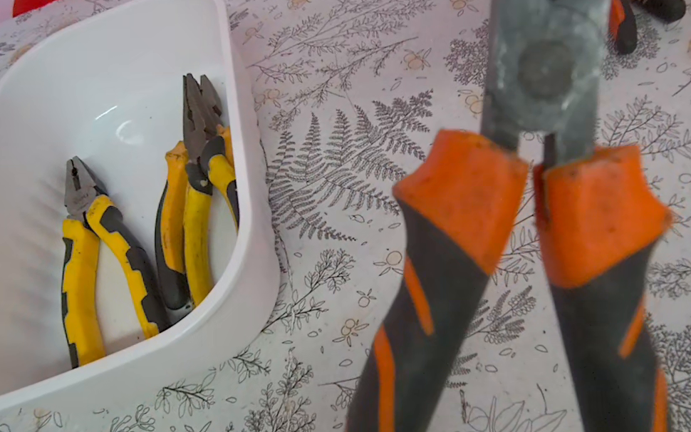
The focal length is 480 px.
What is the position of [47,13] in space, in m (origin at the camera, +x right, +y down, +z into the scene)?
(-0.302, -0.195, 0.510)

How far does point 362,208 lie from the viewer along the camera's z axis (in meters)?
0.276

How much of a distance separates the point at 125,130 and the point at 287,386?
230 mm

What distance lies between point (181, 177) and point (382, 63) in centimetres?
14.8

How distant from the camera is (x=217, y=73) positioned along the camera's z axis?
1.194 feet

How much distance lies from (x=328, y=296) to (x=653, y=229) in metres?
0.204

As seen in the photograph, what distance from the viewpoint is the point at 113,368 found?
0.202m

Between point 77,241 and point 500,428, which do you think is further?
point 77,241

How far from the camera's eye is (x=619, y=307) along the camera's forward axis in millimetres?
63

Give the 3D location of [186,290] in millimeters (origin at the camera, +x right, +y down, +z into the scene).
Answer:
(-86, 38, 274)

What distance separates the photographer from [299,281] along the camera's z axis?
266mm

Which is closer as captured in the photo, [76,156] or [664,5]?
[664,5]

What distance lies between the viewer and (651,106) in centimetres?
24.7

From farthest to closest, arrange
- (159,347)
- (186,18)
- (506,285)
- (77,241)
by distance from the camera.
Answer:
(186,18)
(77,241)
(506,285)
(159,347)

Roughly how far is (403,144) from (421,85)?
0.146 feet

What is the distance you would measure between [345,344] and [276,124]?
0.153 meters

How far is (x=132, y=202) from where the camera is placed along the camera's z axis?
0.330 meters

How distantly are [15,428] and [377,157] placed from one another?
0.242m

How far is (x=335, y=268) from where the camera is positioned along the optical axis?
0.263 metres

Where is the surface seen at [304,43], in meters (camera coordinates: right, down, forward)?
(-0.030, -0.121, 0.359)

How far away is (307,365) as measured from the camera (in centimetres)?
24.3

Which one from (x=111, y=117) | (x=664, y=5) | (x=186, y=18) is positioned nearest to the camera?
(x=664, y=5)

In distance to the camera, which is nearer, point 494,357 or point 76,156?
point 494,357
